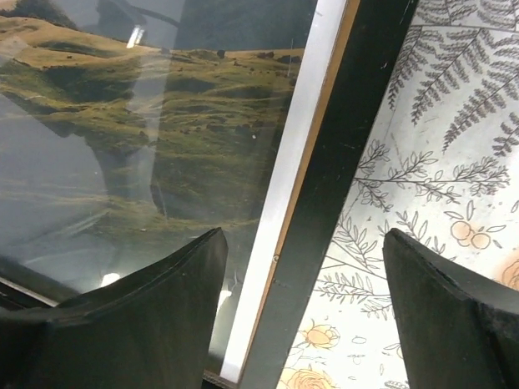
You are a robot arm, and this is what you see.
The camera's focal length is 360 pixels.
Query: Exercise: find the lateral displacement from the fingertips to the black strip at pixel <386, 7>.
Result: Right 3.3 centimeters.
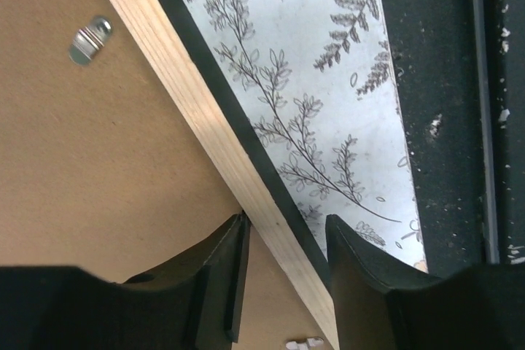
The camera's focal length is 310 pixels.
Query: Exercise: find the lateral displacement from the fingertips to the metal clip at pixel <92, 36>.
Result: Left 7.3 centimeters.
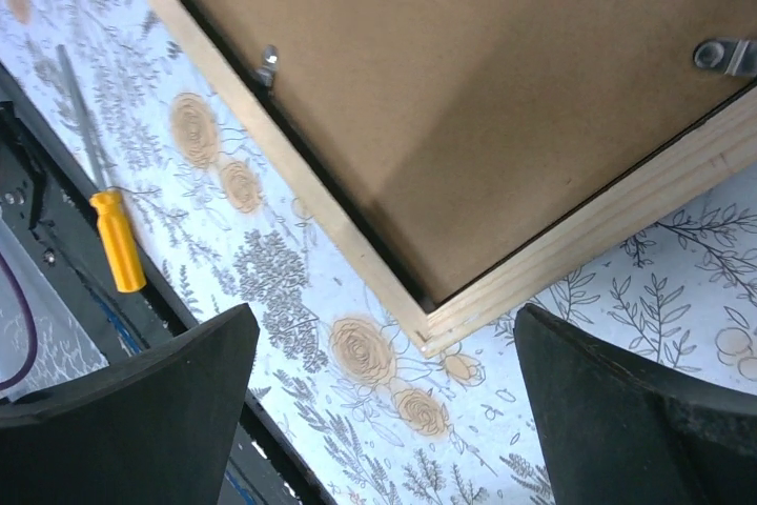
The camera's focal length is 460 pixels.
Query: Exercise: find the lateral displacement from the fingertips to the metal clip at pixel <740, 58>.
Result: Right 8.6 centimeters.
